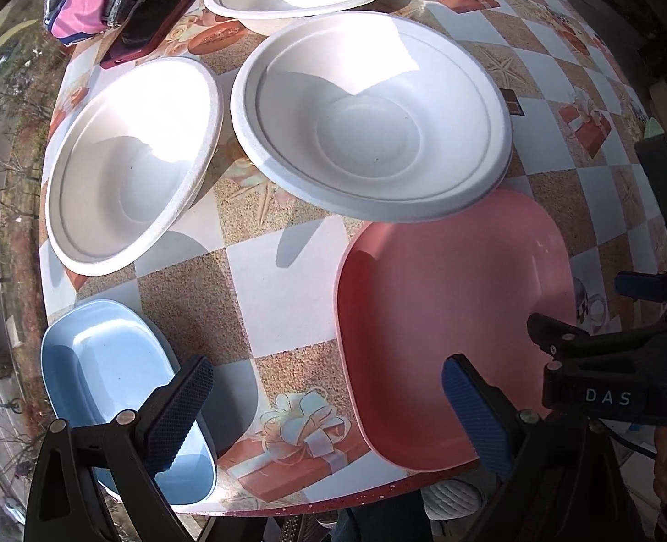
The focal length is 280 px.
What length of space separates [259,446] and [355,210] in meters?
0.146

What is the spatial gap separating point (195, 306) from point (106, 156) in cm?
12.8

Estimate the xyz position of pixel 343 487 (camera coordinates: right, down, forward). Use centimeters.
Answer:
(0.7, 14.0, 14.3)

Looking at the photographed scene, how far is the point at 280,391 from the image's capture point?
14.6 centimetres

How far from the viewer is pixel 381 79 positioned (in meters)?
0.143

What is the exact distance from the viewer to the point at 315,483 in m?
0.143

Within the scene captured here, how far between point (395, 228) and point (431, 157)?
0.048 m

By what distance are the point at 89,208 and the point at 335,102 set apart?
6.78 inches

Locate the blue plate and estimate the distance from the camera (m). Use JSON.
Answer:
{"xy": [104, 377], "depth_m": 0.140}

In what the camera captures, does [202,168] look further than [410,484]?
No

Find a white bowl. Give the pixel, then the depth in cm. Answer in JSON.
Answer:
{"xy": [371, 116], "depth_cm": 15.1}

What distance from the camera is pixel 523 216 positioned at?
134mm

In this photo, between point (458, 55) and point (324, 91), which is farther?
point (324, 91)

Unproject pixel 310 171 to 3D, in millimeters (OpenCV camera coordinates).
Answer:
(-11, -50, 134)

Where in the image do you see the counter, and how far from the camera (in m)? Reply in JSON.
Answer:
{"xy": [287, 304], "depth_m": 0.148}

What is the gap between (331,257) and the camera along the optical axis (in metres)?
0.149

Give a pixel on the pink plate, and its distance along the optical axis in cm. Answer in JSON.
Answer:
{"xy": [449, 312], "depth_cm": 14.8}

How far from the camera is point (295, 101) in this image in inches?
5.45

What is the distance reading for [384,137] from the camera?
0.495 feet

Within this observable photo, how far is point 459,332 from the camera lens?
0.148 metres

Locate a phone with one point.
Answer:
(159, 14)
